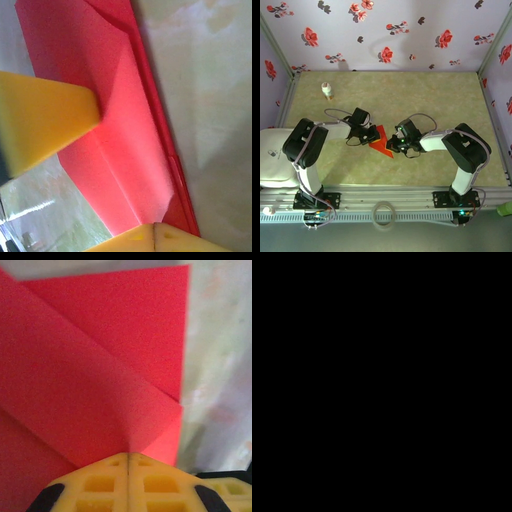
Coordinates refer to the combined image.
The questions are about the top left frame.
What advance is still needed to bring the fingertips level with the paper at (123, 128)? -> Close to 0.015 metres.
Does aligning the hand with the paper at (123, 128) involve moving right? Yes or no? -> no
